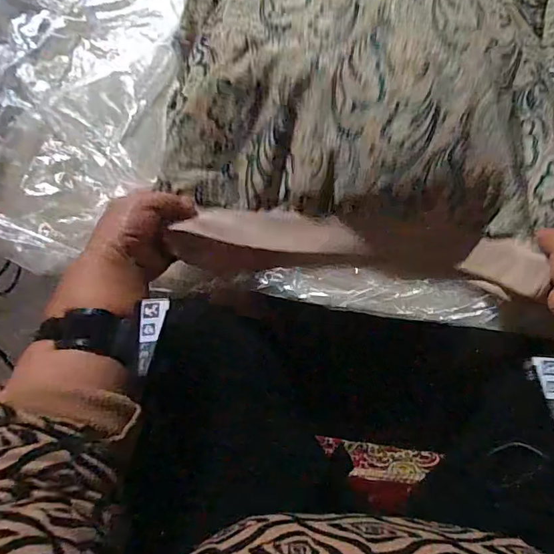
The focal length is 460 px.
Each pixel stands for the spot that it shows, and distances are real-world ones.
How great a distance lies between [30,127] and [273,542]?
1.861 ft

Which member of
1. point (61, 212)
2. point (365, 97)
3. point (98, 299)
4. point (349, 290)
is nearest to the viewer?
point (98, 299)

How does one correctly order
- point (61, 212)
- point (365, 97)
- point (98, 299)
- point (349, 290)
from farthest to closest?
point (61, 212), point (349, 290), point (365, 97), point (98, 299)

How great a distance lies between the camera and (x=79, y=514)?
0.31 metres

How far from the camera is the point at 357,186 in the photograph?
0.49 metres

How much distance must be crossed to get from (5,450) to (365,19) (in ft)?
1.68

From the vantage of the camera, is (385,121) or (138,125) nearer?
(385,121)

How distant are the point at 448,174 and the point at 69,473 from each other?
420 mm

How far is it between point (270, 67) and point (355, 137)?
0.12 meters

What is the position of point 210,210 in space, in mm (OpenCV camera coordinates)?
(-65, -71, 518)

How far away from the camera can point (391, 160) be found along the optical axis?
0.47 meters

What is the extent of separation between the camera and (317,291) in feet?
1.78

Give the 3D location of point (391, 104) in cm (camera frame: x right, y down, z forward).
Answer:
(12.2, -17.9, 46.7)

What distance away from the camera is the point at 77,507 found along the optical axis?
0.32 metres

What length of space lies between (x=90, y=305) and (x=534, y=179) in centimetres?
46.1

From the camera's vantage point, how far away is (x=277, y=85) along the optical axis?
508 millimetres

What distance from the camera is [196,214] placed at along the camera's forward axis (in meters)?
0.51

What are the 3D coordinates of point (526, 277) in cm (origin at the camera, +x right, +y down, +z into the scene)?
(26.6, 0.0, 44.3)

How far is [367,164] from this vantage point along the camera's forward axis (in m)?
0.48

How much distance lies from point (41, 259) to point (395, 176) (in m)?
0.40

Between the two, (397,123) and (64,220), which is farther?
(64,220)

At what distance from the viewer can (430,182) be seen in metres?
0.47

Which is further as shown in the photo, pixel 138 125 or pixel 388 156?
pixel 138 125
